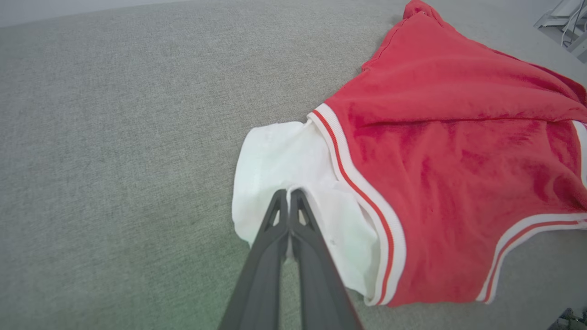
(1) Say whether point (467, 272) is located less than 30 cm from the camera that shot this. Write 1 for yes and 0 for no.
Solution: 1
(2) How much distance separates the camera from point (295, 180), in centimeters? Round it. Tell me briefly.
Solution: It's about 14 cm away.
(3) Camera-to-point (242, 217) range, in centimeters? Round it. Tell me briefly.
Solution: Looks like 14 cm.
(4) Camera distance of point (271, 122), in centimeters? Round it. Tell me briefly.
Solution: Close to 17 cm.
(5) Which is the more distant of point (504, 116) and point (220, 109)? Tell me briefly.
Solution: My answer is point (504, 116).
